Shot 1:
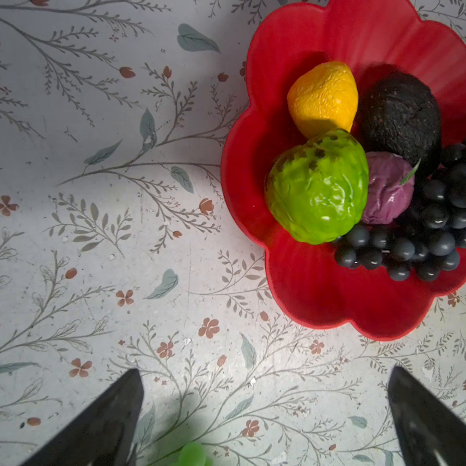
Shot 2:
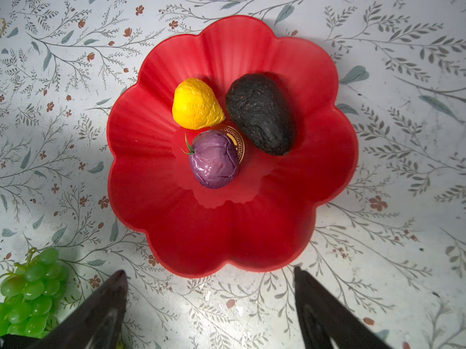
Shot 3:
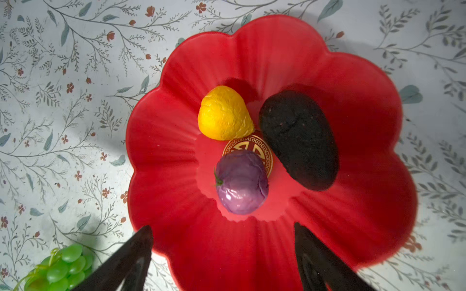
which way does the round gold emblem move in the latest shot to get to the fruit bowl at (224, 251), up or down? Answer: down
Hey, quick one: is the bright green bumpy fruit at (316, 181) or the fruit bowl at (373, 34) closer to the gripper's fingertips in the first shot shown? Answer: the bright green bumpy fruit
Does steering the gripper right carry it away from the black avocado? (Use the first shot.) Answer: no
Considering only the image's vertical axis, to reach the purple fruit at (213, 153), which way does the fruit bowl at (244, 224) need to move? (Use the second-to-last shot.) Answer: up
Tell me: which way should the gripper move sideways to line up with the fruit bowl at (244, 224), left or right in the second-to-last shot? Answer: right
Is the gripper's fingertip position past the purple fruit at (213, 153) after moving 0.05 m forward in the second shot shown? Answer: no
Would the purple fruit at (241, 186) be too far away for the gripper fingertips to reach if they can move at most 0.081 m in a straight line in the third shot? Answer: no
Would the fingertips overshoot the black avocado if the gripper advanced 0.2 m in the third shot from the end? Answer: yes
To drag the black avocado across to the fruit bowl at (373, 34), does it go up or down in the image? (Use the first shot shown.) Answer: up
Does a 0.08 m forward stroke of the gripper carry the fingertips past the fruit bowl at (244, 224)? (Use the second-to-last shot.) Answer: no
